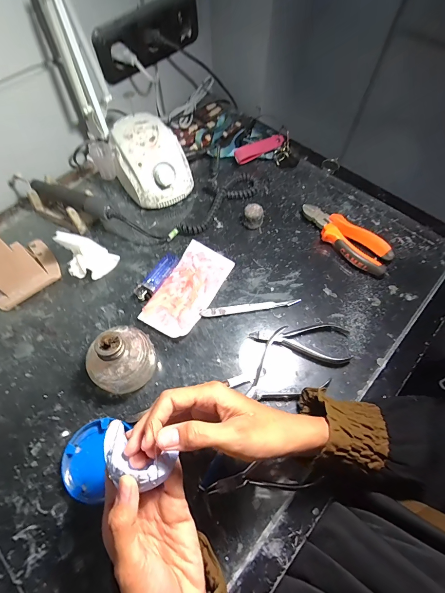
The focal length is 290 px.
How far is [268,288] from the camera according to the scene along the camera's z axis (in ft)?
1.37

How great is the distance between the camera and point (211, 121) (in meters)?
0.58

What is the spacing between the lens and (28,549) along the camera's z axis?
11.25 inches

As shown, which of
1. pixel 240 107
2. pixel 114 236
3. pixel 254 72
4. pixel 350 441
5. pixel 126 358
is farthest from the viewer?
pixel 240 107

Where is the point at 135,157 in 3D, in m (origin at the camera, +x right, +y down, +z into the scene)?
(-0.130, -0.208, 0.435)

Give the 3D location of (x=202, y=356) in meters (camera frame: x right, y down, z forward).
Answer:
(-0.025, 0.077, 0.376)

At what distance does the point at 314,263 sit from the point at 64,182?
45.1cm

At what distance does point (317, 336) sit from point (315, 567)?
0.23 m

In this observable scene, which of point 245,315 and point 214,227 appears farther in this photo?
point 214,227

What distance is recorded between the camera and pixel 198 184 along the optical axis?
0.51 metres

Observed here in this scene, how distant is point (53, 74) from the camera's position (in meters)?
0.43

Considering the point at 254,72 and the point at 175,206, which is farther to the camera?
the point at 254,72

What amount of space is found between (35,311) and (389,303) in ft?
1.60

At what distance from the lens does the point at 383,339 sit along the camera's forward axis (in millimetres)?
384

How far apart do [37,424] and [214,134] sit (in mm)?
550

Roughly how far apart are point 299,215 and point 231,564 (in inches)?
17.79

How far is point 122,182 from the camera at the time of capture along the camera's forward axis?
48.0 centimetres

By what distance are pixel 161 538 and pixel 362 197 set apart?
1.737 ft

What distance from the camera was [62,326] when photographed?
1.286ft

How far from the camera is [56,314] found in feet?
1.31

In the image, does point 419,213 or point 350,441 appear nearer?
point 350,441

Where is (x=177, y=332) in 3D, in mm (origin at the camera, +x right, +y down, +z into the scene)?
(-59, 47, 382)

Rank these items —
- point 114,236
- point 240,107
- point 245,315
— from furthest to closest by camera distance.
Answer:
point 240,107
point 114,236
point 245,315
